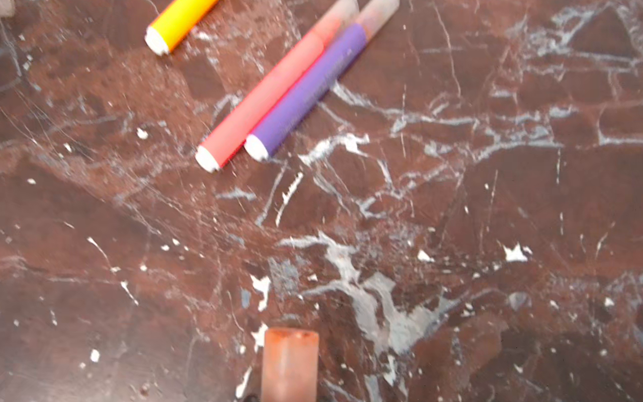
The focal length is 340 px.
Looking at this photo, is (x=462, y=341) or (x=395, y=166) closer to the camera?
(x=462, y=341)

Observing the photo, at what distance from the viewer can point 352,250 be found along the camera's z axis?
186 mm

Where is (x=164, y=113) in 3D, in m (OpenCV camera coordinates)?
(-0.094, -0.048, 0.194)

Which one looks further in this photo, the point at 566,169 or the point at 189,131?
the point at 566,169

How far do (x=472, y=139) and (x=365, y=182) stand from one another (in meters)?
0.070

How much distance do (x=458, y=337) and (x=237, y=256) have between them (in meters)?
0.121

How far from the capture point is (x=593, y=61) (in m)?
0.243

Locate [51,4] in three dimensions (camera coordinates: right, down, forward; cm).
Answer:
(-17.5, -11.9, 20.5)

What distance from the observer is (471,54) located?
23.3cm

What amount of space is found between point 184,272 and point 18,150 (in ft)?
0.391

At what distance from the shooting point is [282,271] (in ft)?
0.583

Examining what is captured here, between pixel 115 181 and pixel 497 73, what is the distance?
239 millimetres

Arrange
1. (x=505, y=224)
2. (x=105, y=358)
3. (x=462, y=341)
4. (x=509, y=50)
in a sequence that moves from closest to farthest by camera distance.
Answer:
(x=105, y=358)
(x=462, y=341)
(x=505, y=224)
(x=509, y=50)

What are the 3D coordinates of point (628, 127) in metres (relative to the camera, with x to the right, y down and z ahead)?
(0.183, -0.041, 0.231)

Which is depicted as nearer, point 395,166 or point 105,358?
point 105,358

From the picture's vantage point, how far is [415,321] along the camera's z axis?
0.180m

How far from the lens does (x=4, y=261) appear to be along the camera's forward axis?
159mm

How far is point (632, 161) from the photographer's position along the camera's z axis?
0.737ft

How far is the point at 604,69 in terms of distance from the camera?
0.242 m

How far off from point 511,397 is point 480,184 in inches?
4.11

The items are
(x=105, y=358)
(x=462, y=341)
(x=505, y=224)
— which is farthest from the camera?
(x=505, y=224)

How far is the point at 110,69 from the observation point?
198mm

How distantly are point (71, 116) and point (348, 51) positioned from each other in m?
0.168
